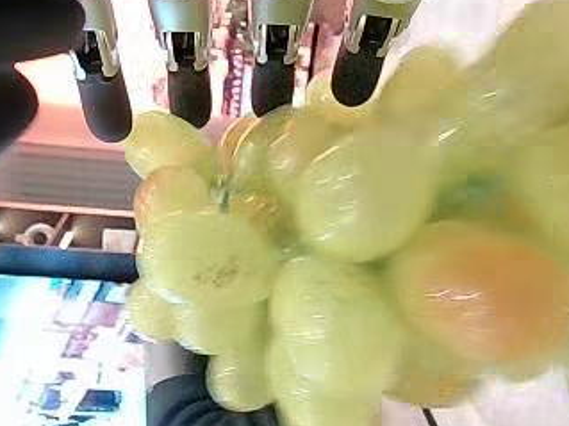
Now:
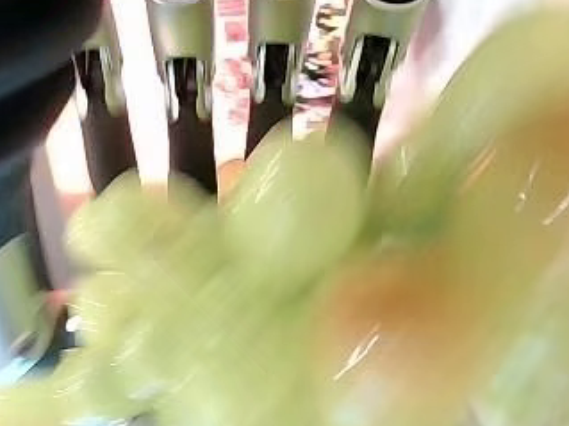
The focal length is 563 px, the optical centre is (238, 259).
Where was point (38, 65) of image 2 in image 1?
on the gripper
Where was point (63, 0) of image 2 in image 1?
on the gripper
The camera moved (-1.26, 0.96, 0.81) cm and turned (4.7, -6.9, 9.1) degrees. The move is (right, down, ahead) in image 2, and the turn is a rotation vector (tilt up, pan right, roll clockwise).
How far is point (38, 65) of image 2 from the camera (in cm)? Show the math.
Same point in image 1: it moves with the camera, so can't triangulate
Depth ≈ 6.8 cm
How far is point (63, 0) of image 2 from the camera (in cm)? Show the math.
Same point in image 1: it moves with the camera, so can't triangulate
Depth ≈ 6.7 cm
